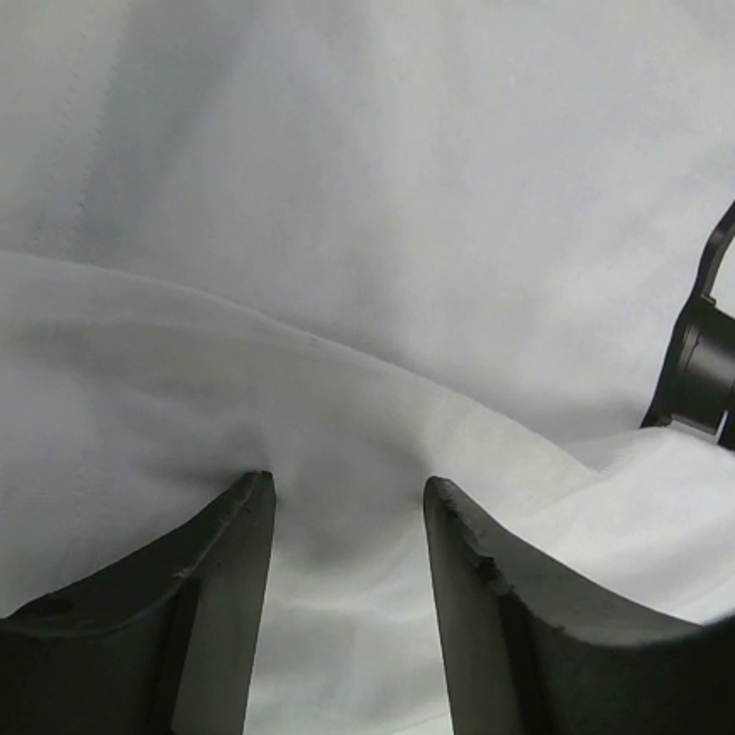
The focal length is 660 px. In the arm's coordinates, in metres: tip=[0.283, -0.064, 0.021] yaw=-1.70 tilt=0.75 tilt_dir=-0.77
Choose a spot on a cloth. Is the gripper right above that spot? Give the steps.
Cloth: at (358, 249)
Where the gripper would land: (340, 493)
Error right in the picture: about 0.007 m
Error up in the picture: about 0.054 m
Picture right, in the arm's axes = (cos(yaw), sin(yaw)) = (cos(-1.70), sin(-1.70)) = (-0.129, -0.992)
Picture up, in the arm's axes = (-sin(yaw), cos(yaw)) = (0.992, -0.129)
Move = error right * picture right + error up * picture up = 0.007 * (-0.129, -0.992) + 0.054 * (0.992, -0.129) = (0.053, -0.014) m
New position = tip + move = (0.283, -0.064) + (0.053, -0.014) = (0.336, -0.078) m
Distance to move = sqrt(0.053^2 + (-0.014)^2) = 0.055 m
Lined up (within 0.02 m)? 0.055 >= 0.02, so no
